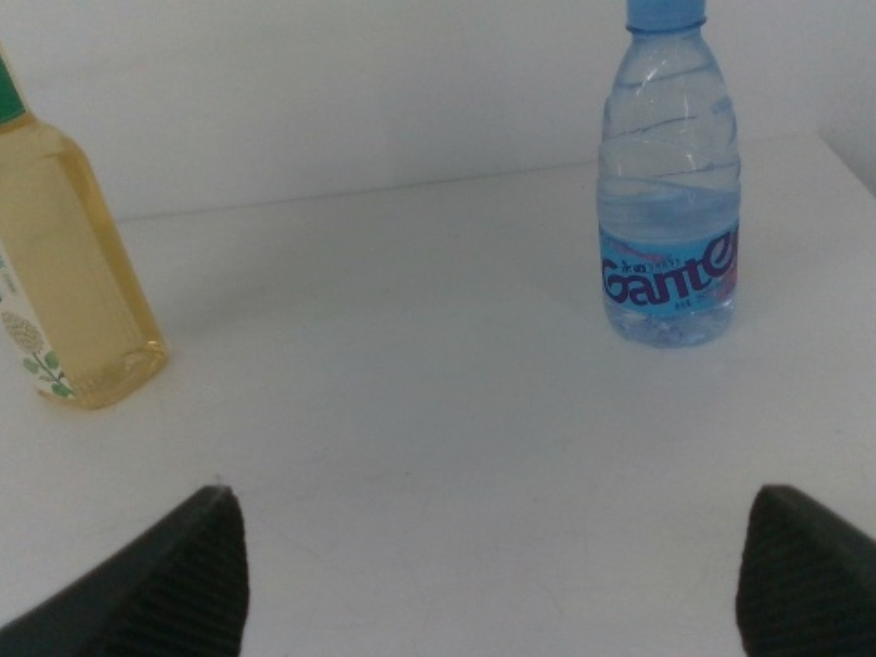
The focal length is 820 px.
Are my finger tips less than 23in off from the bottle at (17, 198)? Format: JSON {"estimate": true}
